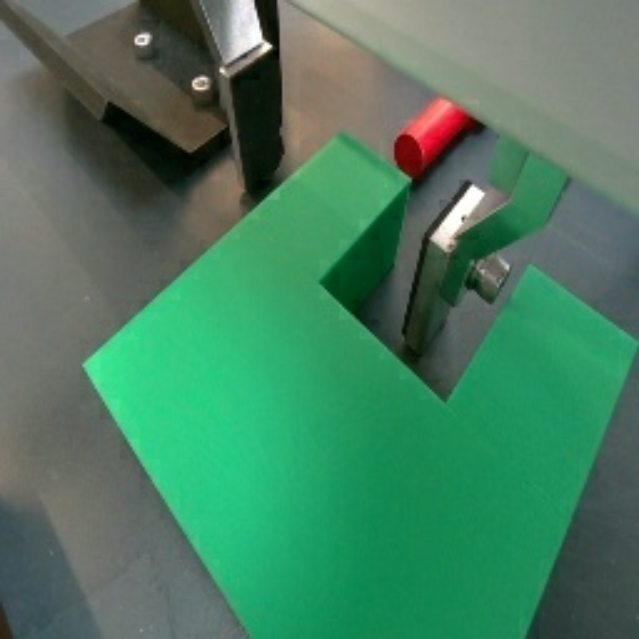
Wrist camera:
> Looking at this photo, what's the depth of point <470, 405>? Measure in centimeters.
Approximately 9.0 cm.
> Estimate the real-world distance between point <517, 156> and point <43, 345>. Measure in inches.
Approximately 6.0 in.
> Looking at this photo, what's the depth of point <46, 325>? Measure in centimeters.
Approximately 13.8 cm.
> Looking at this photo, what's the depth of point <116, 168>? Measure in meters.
Approximately 0.178 m.
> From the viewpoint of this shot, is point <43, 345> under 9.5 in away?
Yes.
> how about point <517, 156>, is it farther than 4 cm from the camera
Yes.
